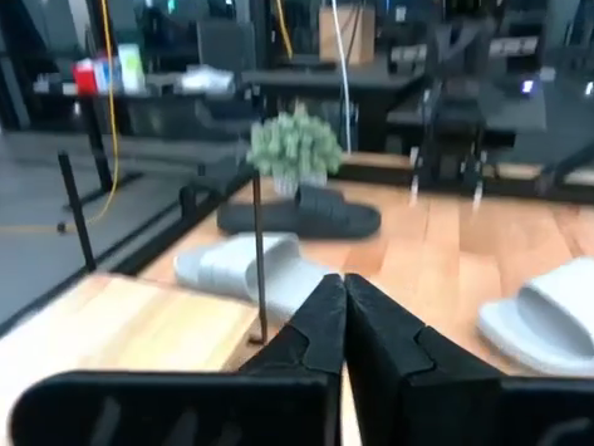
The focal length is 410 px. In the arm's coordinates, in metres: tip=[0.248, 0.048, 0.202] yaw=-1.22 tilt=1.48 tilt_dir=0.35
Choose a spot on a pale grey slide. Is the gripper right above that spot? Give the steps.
Pale grey slide: pixel (216, 268)
Going straight down, the gripper lands: below the picture
Gap right in the picture ≈ -0.102 m
Gap up in the picture ≈ 0.281 m
Picture right, in the arm's axes = (cos(yaw), sin(yaw)) = (cos(-1.22), sin(-1.22)) = (0.344, -0.939)
Picture up, in the arm's axes = (-sin(yaw), cos(yaw)) = (0.939, 0.344)
Move = gap right * picture right + gap up * picture up = -0.102 * (0.344, -0.939) + 0.281 * (0.939, 0.344) = (0.229, 0.192) m
Target = tip + move = (0.248, 0.048) + (0.229, 0.192) = (0.477, 0.240) m
Distance to move = sqrt(0.229^2 + 0.192^2) = 0.299 m
Lined up (within 0.02 m)? 0.299 >= 0.02, so no
